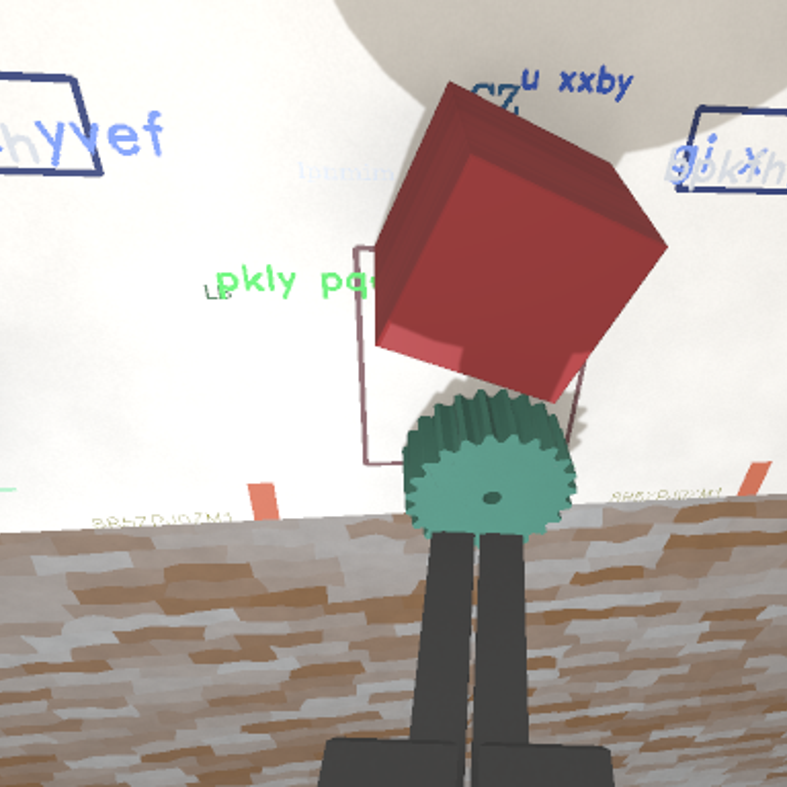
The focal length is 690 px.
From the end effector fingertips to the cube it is six centimetres.
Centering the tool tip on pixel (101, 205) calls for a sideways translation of eight centimetres to the left.
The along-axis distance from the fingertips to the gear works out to five centimetres.
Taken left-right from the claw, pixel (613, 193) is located three centimetres to the right.
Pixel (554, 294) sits five centimetres from the gripper's fingertips.
